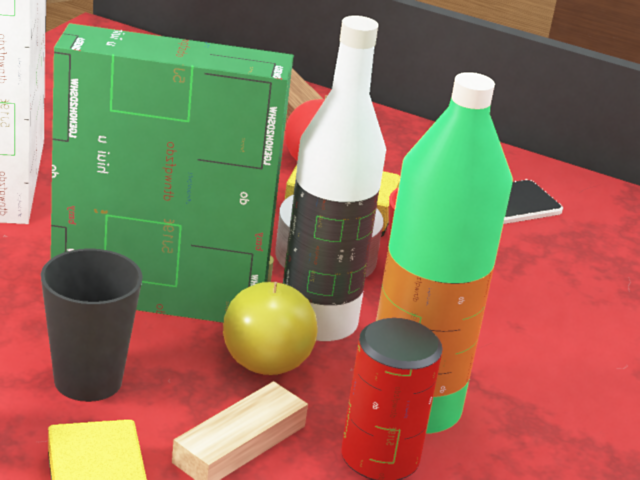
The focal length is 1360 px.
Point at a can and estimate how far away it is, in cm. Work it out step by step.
Location: (390, 398)
Opposite edges: (350, 392), (430, 406)
Size in pixels = √((430 - 350)² + (406 - 392)²) = 81 px
True size ≈ 6.4 cm
Distance = focal length × true size / size in pixels = 1360 × 6.4 / 81 = 107.5 cm
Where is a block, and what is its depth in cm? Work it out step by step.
Location: (239, 433)
Opposite edges: (226, 410), (254, 457)
Size in pixels = √((254 - 226)² + (457 - 410)²) = 55 px
True size ≈ 4.5 cm
Distance = focal length × true size / size in pixels = 1360 × 4.5 / 55 = 111.3 cm
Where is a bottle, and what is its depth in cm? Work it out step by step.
Location: (449, 237)
Opposite edges: (390, 241), (494, 262)
Size in pixels = √((494 - 390)² + (262 - 241)²) = 106 px
True size ≈ 8.5 cm
Distance = focal length × true size / size in pixels = 1360 × 8.5 / 106 = 109.1 cm
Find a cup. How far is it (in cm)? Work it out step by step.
Location: (90, 326)
Opposite edges: (92, 249), (92, 401)
Size in pixels = 401 - 249 = 152 px
True size ≈ 12.8 cm
Distance = focal length × true size / size in pixels = 1360 × 12.8 / 152 = 114.5 cm
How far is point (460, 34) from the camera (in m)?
1.658
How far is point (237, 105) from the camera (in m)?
1.148
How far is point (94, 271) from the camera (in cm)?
115.2
